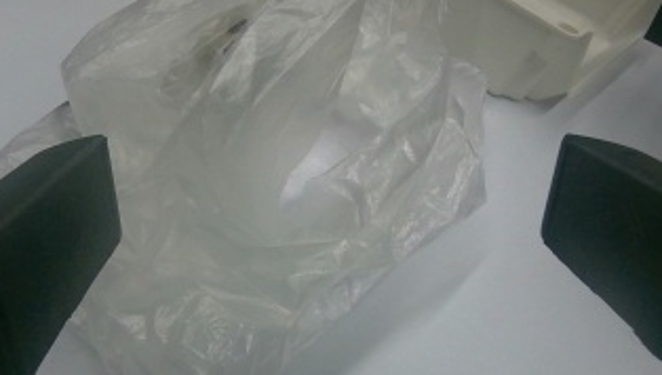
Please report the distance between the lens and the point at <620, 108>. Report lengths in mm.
Close to 461 millimeters.

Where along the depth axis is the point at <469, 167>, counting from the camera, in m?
I'd estimate 0.244 meters.

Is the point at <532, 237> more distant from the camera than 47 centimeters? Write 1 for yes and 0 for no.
0

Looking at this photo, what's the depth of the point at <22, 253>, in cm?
It's roughly 6.0 centimeters from the lens.

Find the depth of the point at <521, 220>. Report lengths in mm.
The depth is 317 millimeters.

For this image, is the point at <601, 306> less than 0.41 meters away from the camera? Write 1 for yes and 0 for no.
1

